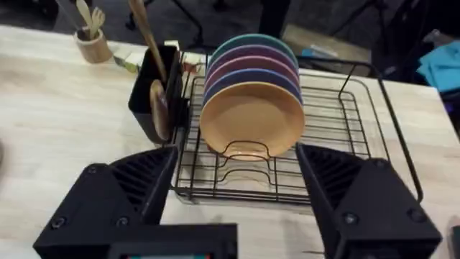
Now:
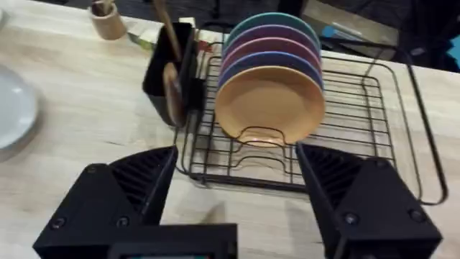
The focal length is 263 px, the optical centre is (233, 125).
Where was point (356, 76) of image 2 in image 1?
[333, 91]
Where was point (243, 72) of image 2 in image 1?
[227, 88]
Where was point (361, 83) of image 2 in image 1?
[338, 97]
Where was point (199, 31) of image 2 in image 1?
[183, 53]
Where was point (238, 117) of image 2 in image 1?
[223, 132]
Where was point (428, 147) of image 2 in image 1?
[402, 154]
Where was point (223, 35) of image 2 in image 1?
[207, 57]
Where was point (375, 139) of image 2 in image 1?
[354, 149]
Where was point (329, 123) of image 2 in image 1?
[310, 135]
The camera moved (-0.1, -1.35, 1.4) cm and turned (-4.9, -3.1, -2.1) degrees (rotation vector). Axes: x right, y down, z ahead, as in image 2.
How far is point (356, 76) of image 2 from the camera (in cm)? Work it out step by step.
Same point in image 1: (333, 91)
Lens distortion: small
Without the rotation = (333, 91) rotated by (4.9, 3.1, 2.1) degrees = (353, 71)
Shift in y = 71 - 76 = -5 px, too small to triangulate
Depth ~ 59.8 cm
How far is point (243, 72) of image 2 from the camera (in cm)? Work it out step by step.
Same point in image 1: (227, 88)
Lens distortion: small
Without the rotation = (227, 88) rotated by (4.9, 3.1, 2.1) degrees = (243, 65)
Shift in y = 65 - 72 = -7 px, too small to triangulate
Depth ~ 37.0 cm
